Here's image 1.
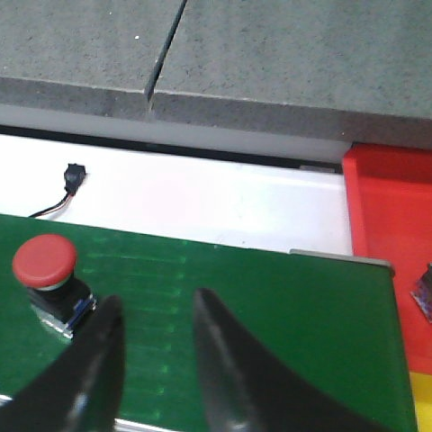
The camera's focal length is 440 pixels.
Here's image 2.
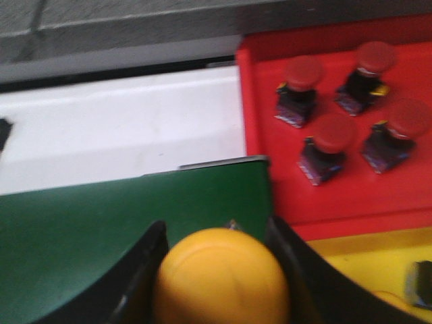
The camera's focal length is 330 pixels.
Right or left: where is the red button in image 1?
left
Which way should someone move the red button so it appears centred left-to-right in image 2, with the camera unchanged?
left
